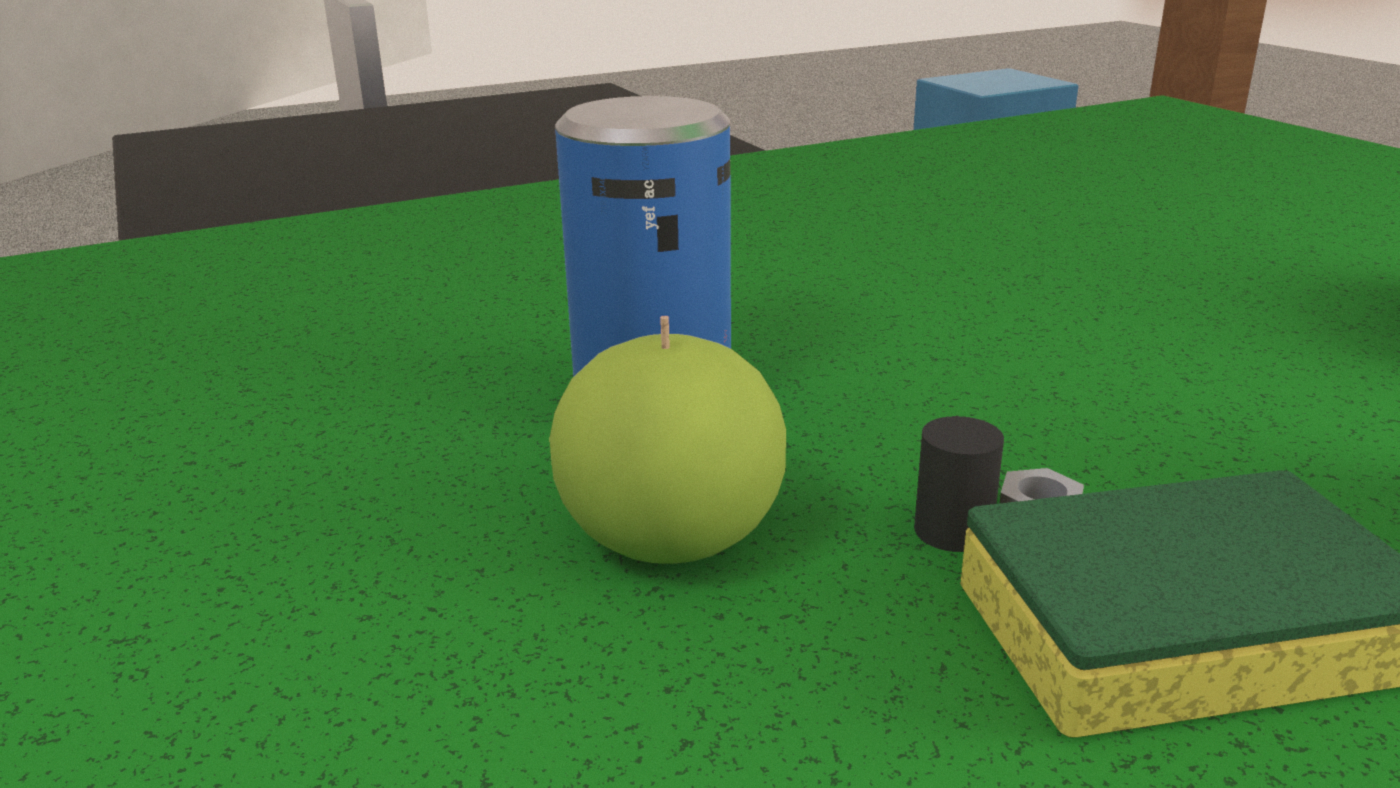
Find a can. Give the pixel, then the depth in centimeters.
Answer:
(645,220), 40.3 centimeters

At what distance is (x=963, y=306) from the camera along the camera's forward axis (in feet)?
1.85

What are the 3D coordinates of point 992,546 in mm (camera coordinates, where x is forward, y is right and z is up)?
(322, 85, -44)

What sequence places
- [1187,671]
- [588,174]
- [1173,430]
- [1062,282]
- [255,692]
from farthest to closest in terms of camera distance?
[1062,282]
[1173,430]
[588,174]
[255,692]
[1187,671]

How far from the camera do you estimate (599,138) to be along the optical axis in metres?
0.39

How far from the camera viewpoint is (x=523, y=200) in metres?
0.75

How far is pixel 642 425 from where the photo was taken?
326 millimetres

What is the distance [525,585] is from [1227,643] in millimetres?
204

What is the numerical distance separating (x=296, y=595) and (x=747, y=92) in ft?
14.02

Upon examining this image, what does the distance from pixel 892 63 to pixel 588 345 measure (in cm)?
483.3

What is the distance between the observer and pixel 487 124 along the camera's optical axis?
5.327 feet

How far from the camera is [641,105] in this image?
42.9 cm

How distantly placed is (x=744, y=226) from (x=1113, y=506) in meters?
0.39

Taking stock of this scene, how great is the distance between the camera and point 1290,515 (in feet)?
1.09

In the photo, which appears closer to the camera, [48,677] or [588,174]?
[48,677]

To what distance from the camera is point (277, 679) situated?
31.7 cm

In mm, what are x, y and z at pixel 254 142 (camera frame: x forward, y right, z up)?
(1545, -619, 350)

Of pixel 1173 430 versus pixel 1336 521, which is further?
pixel 1173 430
